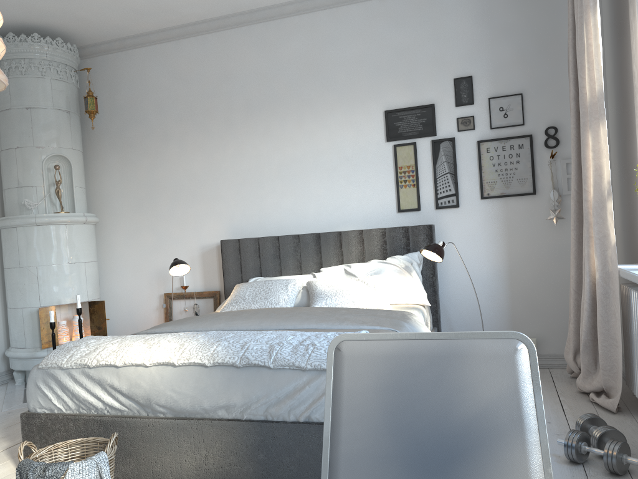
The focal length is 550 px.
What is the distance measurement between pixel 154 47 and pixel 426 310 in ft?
10.4

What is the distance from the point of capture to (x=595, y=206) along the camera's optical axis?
2845 mm

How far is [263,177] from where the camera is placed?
445 cm

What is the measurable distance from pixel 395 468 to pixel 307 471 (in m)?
1.07

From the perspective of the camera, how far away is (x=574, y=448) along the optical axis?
225 centimetres

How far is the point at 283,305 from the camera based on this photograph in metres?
3.49

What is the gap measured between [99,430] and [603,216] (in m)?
2.61

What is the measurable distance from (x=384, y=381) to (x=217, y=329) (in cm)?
199

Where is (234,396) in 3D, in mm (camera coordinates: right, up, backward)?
(-324, -564, -2117)

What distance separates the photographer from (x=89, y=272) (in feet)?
14.9

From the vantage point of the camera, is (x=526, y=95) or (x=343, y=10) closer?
(x=526, y=95)

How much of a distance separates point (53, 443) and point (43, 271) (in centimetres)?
219

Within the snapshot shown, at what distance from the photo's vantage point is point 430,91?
158 inches

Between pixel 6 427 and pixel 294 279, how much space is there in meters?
1.97

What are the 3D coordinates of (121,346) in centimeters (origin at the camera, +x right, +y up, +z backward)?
(-87, -43, -244)

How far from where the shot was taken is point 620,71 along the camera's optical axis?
3.25 m

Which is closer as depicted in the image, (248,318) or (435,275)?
(248,318)

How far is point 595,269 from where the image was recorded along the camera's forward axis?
2.88m

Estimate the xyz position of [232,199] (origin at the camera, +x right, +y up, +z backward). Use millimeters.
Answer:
(-715, 409, -4543)

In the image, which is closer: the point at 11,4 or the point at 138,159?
the point at 11,4

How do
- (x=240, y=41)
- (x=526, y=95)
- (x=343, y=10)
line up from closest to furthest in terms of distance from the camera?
1. (x=526, y=95)
2. (x=343, y=10)
3. (x=240, y=41)

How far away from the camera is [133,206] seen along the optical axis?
484cm

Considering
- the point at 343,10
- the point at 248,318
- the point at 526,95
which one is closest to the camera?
the point at 248,318
